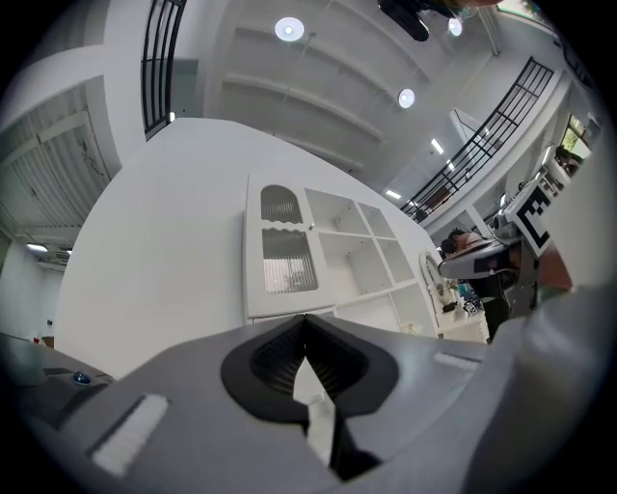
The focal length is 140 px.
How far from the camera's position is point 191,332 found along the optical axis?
443 millimetres

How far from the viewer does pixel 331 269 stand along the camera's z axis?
0.882 metres

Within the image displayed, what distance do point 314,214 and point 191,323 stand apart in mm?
947

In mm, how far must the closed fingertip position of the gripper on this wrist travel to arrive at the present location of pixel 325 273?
430

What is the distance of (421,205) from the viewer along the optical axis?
159.74 inches

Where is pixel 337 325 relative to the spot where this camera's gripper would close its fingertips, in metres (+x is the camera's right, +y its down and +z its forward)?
(0.013, 0.000, -0.022)

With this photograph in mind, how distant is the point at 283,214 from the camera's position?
0.612m

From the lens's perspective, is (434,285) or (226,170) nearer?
(226,170)

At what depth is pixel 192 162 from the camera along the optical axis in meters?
0.905

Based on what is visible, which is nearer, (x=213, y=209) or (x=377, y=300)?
(x=213, y=209)

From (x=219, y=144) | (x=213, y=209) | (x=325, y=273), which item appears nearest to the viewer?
(x=325, y=273)

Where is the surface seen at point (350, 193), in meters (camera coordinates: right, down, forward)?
(0.525, -0.607, 1.627)

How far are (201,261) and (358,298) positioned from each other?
0.726m

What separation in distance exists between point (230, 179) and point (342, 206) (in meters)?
0.853

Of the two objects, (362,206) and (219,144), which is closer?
(362,206)

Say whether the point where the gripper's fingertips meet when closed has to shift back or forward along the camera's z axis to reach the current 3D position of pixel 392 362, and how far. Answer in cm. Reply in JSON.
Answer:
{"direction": "back", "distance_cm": 6.2}

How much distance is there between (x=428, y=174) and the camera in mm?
4356

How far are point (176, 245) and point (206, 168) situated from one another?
70.7 cm

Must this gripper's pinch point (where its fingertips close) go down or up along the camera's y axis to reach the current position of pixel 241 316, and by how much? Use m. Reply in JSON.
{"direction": "down", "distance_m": 0.259}

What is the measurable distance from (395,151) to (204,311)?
6.585m

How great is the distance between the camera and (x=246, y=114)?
3.285 m

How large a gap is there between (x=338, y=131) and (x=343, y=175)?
3798 millimetres

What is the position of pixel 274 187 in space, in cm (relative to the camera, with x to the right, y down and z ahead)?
(-15.7, -28.4, 68.8)

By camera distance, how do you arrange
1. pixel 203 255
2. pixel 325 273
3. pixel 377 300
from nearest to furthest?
pixel 325 273
pixel 203 255
pixel 377 300

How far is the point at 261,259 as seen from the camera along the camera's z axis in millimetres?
464

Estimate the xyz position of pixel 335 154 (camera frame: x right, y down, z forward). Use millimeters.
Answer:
(1091, -3379, 4906)

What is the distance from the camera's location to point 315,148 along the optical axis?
4620 millimetres
